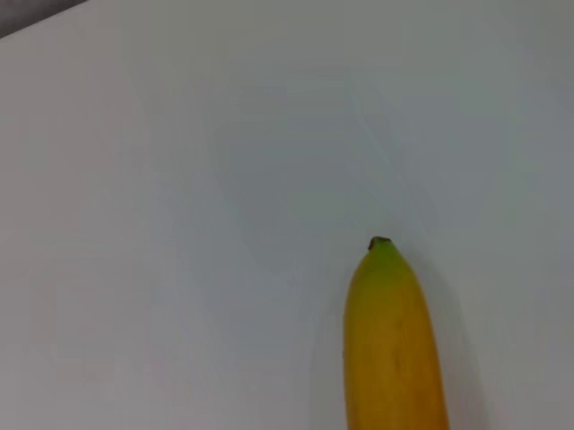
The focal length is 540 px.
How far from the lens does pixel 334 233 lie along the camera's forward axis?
27.0 centimetres

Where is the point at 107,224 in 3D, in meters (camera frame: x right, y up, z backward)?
(-0.095, -0.004, -0.300)

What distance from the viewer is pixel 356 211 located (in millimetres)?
272

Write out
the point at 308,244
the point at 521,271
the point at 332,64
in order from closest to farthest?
1. the point at 521,271
2. the point at 308,244
3. the point at 332,64

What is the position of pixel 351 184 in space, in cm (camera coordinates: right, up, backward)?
(3.6, 1.7, -27.9)

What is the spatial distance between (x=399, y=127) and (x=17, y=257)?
0.716ft

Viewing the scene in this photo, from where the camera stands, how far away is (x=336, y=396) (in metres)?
0.241

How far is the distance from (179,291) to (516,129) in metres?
0.186

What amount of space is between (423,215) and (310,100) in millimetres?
92

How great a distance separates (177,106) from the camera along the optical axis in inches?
12.71

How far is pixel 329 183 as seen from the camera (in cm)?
28.2

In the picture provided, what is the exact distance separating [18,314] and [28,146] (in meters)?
0.106

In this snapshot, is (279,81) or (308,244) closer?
(308,244)

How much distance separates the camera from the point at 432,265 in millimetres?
254

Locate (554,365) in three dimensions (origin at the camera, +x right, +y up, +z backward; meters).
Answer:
(0.114, -0.061, -0.229)

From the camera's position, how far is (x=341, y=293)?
0.257 metres

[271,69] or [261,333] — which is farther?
[271,69]

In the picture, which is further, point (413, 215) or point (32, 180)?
point (32, 180)

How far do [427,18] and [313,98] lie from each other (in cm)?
8.1

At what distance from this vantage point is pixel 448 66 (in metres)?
0.297

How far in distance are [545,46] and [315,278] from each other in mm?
174

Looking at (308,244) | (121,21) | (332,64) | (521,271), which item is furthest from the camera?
(121,21)

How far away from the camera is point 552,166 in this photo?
0.263 m
